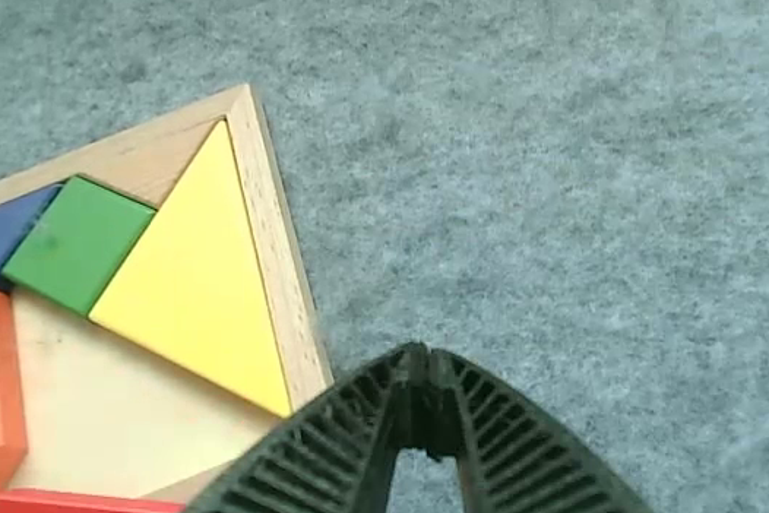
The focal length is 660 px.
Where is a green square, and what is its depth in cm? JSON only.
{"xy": [79, 244], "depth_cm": 18.8}
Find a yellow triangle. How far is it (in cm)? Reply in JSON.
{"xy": [193, 272], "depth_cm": 17.9}
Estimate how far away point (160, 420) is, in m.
0.171
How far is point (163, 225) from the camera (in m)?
0.187
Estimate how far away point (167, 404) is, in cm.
17.2
